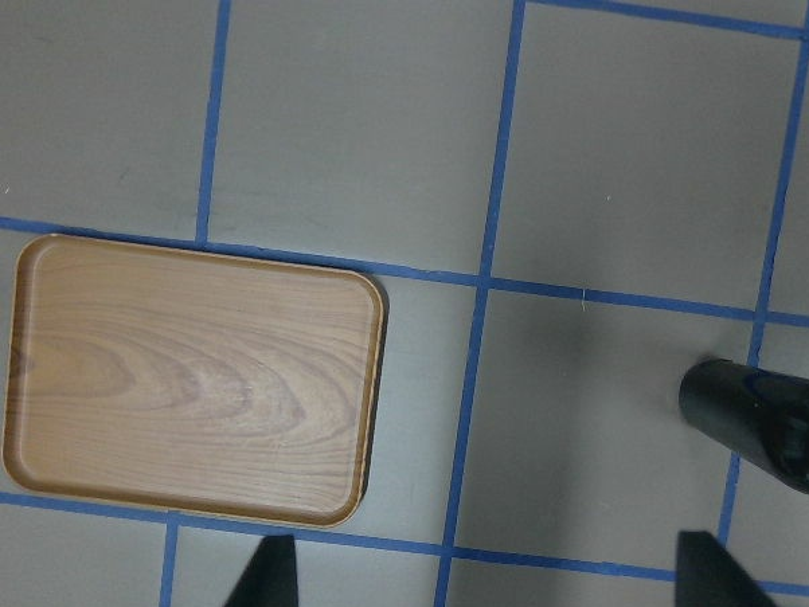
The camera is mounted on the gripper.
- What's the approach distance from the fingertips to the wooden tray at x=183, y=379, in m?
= 0.374
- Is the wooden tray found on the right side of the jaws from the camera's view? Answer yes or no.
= No
